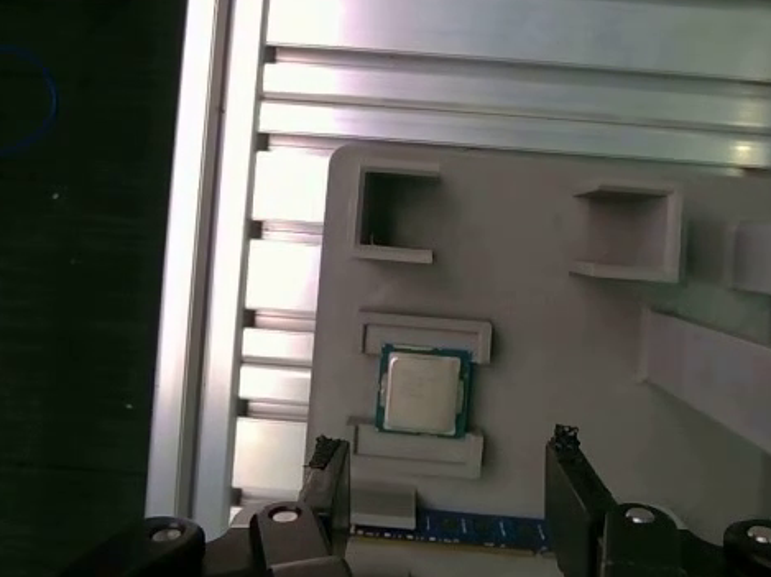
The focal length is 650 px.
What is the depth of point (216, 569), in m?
0.097
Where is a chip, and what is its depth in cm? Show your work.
Pixel: (423, 380)
Edges: (380, 387), (468, 395)
Apparent size = √((468 − 380)² + (395 − 387)²) = 88 px
True size ≈ 3.7 cm
Distance = focal length × true size / apparent size = 650 × 3.7 / 88 = 27.3 cm
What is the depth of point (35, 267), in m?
1.138
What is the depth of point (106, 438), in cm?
112.6
